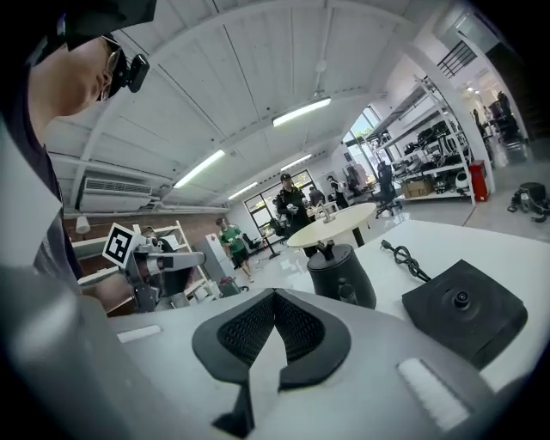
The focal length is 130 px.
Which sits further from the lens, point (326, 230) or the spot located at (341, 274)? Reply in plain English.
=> The farther one is point (326, 230).
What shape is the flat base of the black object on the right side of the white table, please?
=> It is roughly square, with a small round knob-like part in the middle.
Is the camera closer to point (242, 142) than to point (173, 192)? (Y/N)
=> Y
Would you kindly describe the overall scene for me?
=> This is a wide-angle view of a bright workshop-like room with a white ceiling and long strip lights. A gripper with dark, textured fingers is in the foreground above a white table holding black items, and a person wearing glasses is close by on the left. Several other people stand further back, near a round-edged table and shelves full of equipment.
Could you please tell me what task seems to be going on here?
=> The gripper appears to be held over a white table with black objects on it, perhaps to handle one of them, though the exact task isn't clear.
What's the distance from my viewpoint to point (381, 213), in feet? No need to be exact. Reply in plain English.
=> Close to 9 feet.
